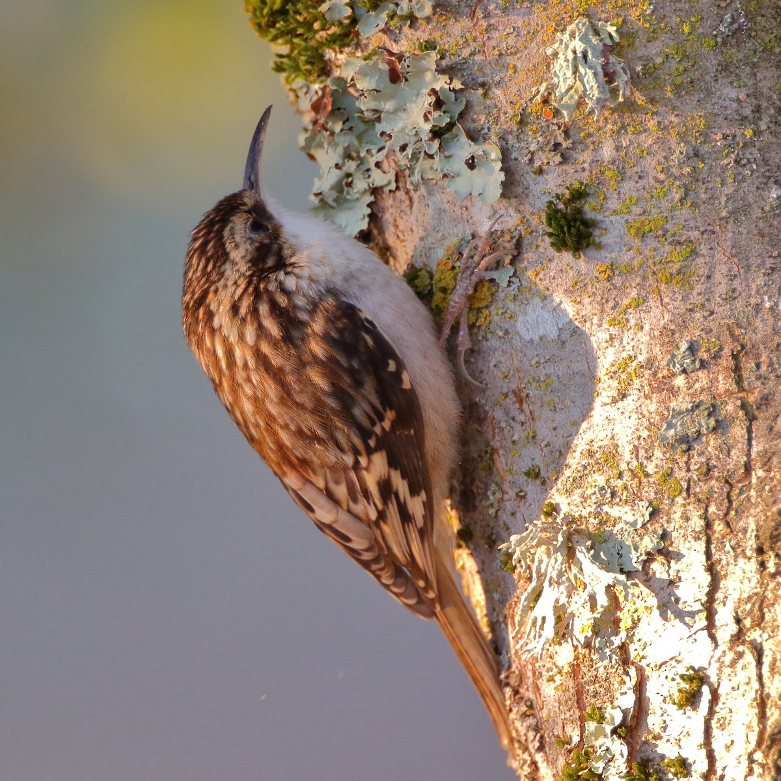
How big is the moss clump @ <569, 221> along its longest side?

Roughly 0.5 inches.

What's the actual width across the bird?

Roughly 1.5 inches.

Planning a pinch grasp on the moss clump @ <569, 221>: how wide is it?

Roughly 0.3 inches.

